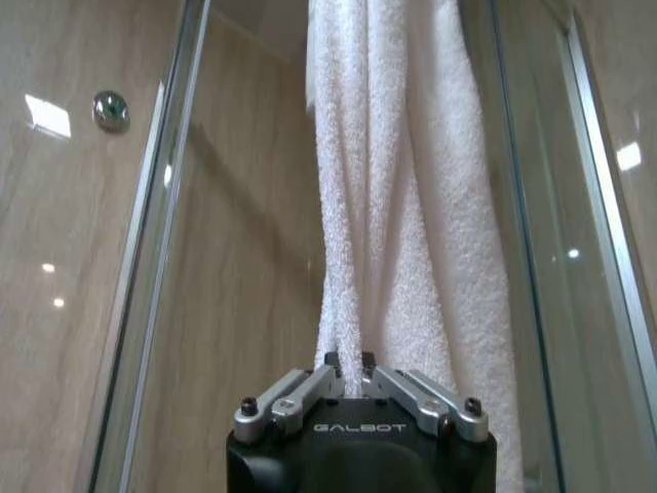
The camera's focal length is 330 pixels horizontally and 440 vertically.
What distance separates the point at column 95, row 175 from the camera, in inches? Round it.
37 inches

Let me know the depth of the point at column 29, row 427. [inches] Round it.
30 inches

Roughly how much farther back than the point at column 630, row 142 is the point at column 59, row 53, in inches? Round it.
9 inches

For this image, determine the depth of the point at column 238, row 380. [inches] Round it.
40 inches

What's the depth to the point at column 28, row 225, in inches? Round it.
33 inches

